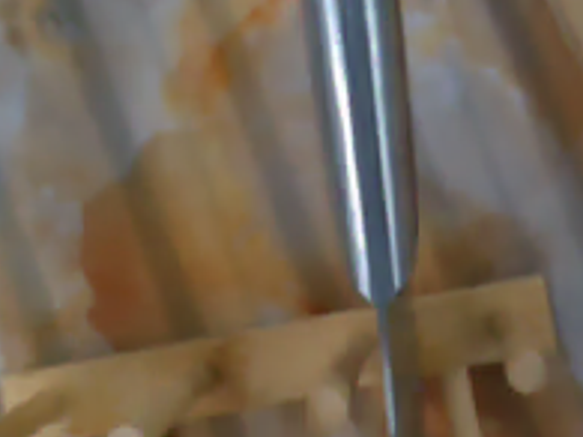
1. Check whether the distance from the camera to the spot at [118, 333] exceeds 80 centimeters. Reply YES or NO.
NO
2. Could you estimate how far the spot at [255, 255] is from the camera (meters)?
0.400 meters
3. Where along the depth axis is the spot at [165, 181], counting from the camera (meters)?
0.403 meters
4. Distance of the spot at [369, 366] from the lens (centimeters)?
38.2 centimeters
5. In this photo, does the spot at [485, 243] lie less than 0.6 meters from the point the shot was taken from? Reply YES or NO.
YES
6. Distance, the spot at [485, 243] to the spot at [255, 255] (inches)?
2.7 inches
